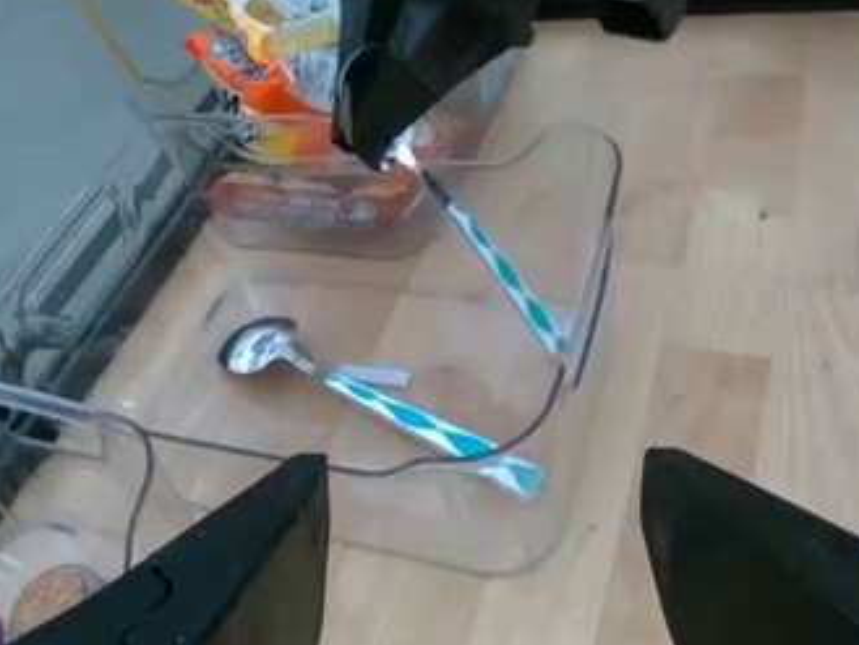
Quick one: is the blue-and-white striped handle at pixel [513, 473] leftward of the tool tip?
no
From the tips of the fingers, how far forward along the approach axis is the blue-and-white striped handle at pixel [513, 473]?
23.3 cm
